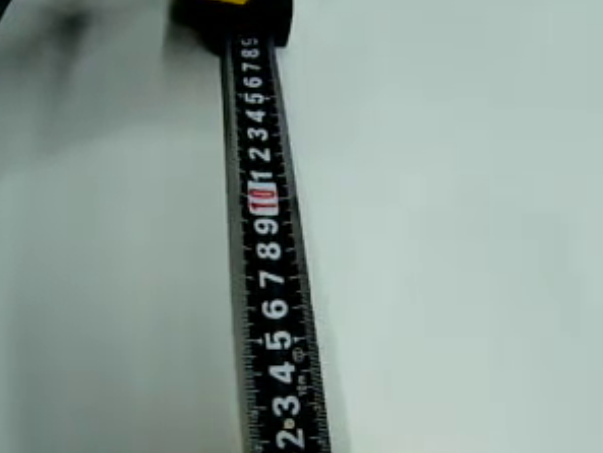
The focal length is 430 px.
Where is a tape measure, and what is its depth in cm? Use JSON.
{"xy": [283, 397], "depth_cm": 11.5}
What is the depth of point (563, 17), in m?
0.19
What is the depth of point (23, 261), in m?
0.15
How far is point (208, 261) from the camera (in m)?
0.15
